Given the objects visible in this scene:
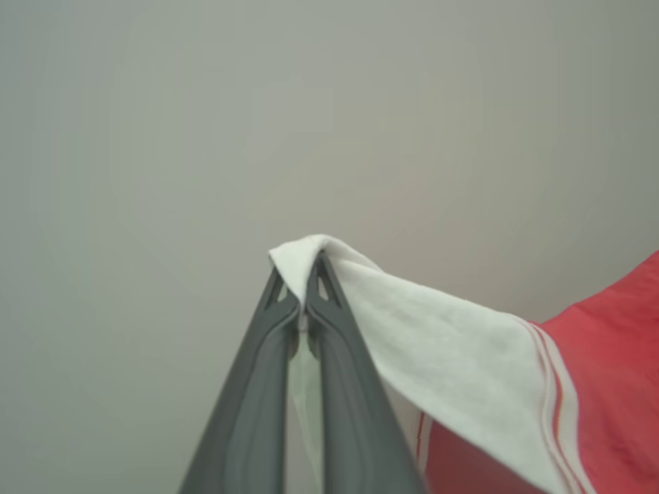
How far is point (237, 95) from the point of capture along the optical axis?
0.321 m

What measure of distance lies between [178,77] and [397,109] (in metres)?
0.231

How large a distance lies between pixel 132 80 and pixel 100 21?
6.1cm

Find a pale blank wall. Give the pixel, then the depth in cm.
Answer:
[125, 138], 30.4 cm

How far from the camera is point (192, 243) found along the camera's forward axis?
347 millimetres

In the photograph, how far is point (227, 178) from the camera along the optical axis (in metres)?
0.335

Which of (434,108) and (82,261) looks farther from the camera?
(434,108)

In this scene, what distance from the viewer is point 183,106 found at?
1.024 feet

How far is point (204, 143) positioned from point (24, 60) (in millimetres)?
186

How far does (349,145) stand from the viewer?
36.7 cm

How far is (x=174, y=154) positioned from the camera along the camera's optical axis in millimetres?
319

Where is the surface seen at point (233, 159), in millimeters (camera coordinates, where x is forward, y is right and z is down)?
(332, -98, -90)

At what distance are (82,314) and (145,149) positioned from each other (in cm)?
19.0

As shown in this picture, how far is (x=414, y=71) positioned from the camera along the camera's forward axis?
1.196 ft

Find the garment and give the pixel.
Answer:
(640, 364)

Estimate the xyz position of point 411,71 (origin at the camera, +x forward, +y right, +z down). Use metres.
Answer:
(0.364, 0.088, -0.189)

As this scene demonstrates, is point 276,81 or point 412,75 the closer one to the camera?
point 276,81

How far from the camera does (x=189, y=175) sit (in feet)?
1.068
